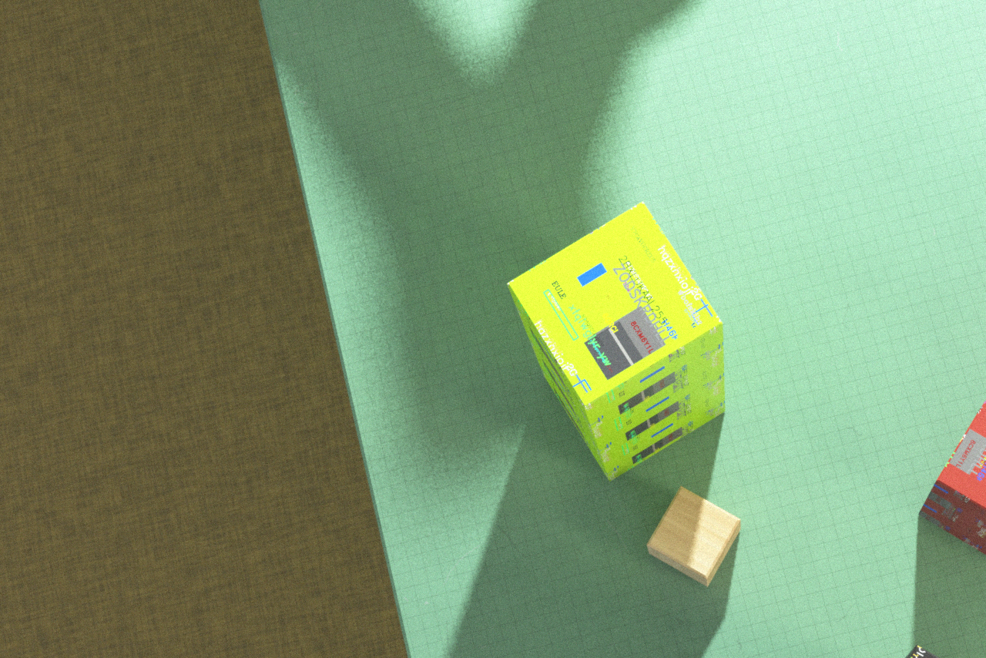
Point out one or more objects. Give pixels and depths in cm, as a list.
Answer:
- cube [694,536]: 108.7 cm

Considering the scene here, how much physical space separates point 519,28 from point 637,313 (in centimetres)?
30.4

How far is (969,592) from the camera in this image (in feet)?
3.61

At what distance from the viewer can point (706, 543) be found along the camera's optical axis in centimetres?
108.6

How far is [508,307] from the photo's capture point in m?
1.17

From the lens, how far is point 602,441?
1031mm

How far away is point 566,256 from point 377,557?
0.86 m

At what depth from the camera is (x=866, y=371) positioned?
1.13 m

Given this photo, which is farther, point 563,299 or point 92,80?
point 92,80

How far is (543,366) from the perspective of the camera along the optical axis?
1093 mm

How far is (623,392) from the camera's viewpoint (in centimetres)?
96.2

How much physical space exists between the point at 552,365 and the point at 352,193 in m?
0.24

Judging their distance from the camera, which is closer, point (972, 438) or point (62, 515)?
point (972, 438)

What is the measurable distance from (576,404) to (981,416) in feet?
0.65

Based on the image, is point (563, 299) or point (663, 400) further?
point (663, 400)

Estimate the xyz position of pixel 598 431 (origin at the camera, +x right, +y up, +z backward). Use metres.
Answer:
(0.050, -0.049, -1.005)

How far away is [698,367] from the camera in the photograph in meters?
1.00

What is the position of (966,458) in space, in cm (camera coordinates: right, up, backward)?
(22.8, -6.2, -101.1)
